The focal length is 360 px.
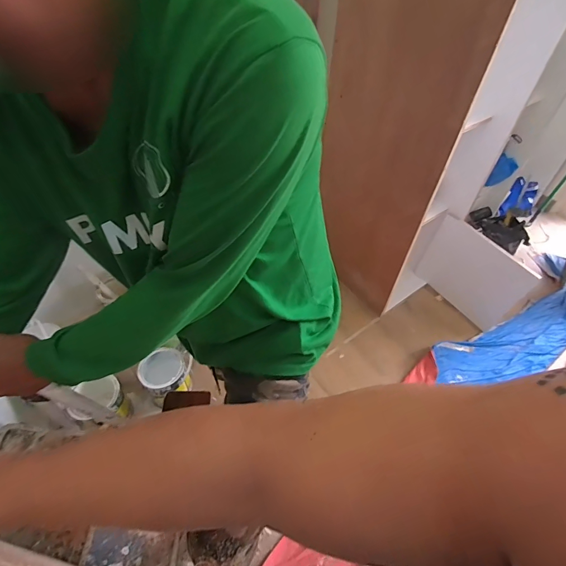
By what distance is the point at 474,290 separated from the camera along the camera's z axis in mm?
1695

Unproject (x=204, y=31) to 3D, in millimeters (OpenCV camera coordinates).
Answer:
(-59, -191, 262)

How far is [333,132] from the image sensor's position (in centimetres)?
137.6

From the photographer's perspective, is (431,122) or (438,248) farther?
(438,248)

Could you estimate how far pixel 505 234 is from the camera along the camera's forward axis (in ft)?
5.529

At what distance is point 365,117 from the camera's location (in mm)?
1239

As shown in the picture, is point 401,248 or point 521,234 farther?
point 521,234

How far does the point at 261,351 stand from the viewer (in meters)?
0.633

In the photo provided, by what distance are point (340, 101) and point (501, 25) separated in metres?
0.561

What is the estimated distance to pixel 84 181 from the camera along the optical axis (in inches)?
15.25

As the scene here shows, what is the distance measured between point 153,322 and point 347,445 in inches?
12.84

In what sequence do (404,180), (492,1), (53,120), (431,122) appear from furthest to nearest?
(404,180) → (431,122) → (492,1) → (53,120)

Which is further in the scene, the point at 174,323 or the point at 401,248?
the point at 401,248

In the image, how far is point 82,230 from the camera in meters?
0.490

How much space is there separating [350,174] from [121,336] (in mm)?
1190

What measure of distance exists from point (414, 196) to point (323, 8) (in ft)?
2.738

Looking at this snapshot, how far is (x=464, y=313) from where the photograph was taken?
179.5cm

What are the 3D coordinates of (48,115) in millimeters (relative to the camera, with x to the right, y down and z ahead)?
(-228, -164, 349)

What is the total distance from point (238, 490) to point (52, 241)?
0.454 m

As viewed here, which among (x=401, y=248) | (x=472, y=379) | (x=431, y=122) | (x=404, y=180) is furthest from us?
(x=472, y=379)

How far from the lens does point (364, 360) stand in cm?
159.8

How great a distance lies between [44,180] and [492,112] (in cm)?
145.8

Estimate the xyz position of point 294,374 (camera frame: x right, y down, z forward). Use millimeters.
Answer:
(21, 159, 635)
